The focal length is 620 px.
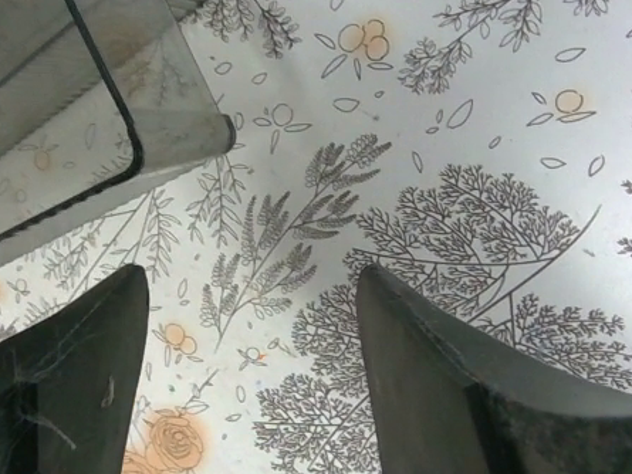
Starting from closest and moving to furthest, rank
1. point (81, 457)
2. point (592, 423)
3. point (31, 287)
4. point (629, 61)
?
point (592, 423) → point (81, 457) → point (629, 61) → point (31, 287)

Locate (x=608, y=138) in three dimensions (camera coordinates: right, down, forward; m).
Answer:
(0.088, -0.030, 0.194)

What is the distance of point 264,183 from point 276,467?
120 mm

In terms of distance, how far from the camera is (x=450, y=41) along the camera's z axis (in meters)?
0.200

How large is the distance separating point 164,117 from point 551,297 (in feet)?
0.465

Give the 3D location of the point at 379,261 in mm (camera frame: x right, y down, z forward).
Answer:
(22, 9, 225)

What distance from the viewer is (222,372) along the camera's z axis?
0.258 meters

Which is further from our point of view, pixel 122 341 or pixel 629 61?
pixel 629 61

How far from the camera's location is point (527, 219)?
206 mm

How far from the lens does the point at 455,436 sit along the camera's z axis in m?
0.080

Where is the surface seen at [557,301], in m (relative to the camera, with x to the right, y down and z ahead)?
(0.078, 0.021, 0.210)

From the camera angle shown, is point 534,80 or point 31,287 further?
point 31,287

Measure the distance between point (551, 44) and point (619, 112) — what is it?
0.094 ft

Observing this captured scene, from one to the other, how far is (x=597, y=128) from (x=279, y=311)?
0.419 feet

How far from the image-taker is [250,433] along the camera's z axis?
0.856 feet

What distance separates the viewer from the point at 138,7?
144 millimetres

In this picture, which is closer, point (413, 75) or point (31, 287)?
point (413, 75)

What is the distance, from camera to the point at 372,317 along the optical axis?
133mm

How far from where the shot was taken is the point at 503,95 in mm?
200

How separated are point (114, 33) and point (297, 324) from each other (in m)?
0.143

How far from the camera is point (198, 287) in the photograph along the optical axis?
0.252m

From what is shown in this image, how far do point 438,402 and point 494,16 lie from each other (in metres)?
0.147

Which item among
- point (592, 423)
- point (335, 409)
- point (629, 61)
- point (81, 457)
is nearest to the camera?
point (592, 423)
